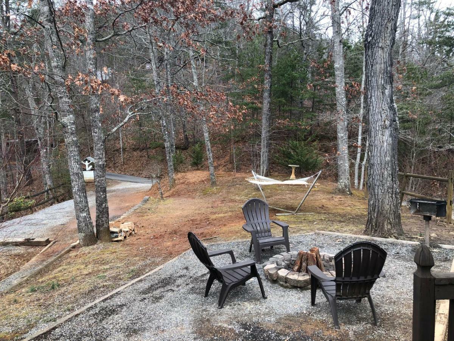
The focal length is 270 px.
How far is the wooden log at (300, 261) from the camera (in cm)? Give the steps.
Edge pixels: (299, 250), (299, 272)
Real size: about 25.8 cm
Apparent size = 272 - 250 = 22 px
Depth = focal length * real size / apparent size = 270 * 25.8 / 22 = 316.6 cm
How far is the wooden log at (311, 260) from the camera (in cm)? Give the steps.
Edge pixels: (306, 252), (307, 267)
Real size: about 18.2 cm
Apparent size = sqrt((307 - 306)^2 + (267 - 252)^2) = 15 px
Depth = focal length * real size / apparent size = 270 * 18.2 / 15 = 327.6 cm
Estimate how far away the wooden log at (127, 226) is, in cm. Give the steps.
Edge pixels: (119, 227), (135, 229)
Real size: about 39.6 cm
Apparent size = sqrt((135 - 119)^2 + (229 - 227)^2) = 16 px
Depth = focal length * real size / apparent size = 270 * 39.6 / 16 = 668.2 cm
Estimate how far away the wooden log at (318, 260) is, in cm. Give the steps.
Edge pixels: (312, 247), (324, 271)
Real size: about 31.6 cm
Apparent size = sqrt((324 - 312)^2 + (271 - 247)^2) = 27 px
Depth = focal length * real size / apparent size = 270 * 31.6 / 27 = 316.0 cm
